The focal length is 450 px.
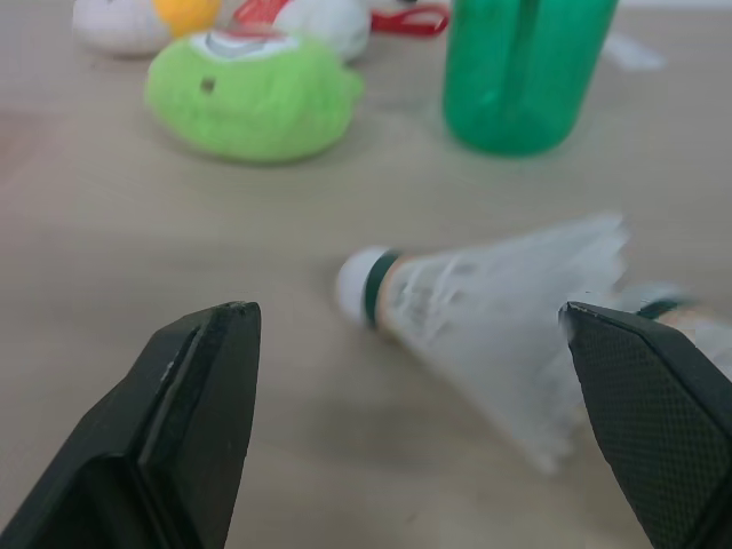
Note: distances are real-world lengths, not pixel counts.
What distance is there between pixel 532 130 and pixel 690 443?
180 mm

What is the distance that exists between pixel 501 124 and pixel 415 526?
0.18m

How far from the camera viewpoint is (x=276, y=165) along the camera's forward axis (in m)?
0.22

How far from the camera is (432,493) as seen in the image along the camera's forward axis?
0.11m

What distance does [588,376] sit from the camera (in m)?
0.09

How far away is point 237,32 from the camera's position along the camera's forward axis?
0.20m

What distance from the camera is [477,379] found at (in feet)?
0.39

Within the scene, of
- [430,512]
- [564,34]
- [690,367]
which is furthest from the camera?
[564,34]

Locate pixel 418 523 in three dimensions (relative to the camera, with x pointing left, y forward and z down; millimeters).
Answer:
(-12, 106, 59)

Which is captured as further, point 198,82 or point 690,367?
point 198,82

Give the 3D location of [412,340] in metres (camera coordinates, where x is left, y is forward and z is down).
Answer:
(-0.012, 0.126, 0.018)

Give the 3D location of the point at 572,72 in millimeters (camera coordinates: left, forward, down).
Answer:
(-89, 193, -89)

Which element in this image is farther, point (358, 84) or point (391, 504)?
point (358, 84)

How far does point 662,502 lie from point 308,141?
186 millimetres

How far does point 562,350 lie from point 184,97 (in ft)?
0.60

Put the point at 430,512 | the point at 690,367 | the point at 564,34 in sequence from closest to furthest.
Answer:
the point at 690,367
the point at 430,512
the point at 564,34

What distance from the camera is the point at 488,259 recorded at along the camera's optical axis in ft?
0.41

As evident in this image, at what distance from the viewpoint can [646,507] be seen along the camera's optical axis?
70 mm

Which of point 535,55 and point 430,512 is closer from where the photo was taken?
point 430,512

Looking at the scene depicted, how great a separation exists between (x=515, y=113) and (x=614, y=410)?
16.6cm

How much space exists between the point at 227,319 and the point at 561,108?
0.19 m

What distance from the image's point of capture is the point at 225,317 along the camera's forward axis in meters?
0.08

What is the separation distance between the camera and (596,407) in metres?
0.09
